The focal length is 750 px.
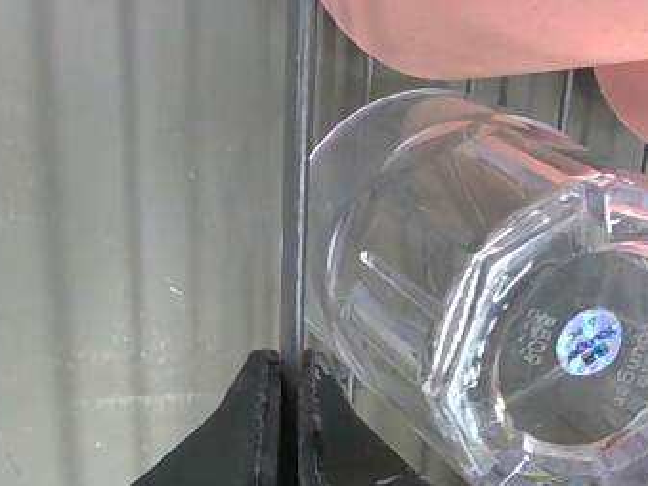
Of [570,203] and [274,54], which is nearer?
[570,203]

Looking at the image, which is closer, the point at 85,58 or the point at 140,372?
the point at 85,58

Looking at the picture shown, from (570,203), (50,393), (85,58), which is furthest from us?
(50,393)

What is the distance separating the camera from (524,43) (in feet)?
0.480

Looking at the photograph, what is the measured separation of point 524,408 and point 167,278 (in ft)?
0.399

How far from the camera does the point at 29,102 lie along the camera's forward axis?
203 millimetres

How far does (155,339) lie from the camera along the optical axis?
9.00 inches

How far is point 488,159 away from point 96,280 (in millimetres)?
122

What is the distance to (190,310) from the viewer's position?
0.229 m

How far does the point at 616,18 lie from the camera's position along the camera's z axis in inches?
4.63

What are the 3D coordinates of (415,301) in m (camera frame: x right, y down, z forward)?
(0.018, 0.011, 0.147)

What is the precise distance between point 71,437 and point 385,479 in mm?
174

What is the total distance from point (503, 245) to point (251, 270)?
4.40 inches

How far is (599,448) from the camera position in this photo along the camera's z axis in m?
0.144

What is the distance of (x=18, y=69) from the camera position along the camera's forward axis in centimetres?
20.1

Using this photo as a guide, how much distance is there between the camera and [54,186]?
0.210 m

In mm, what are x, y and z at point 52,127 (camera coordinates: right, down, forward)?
(-76, -32, 206)
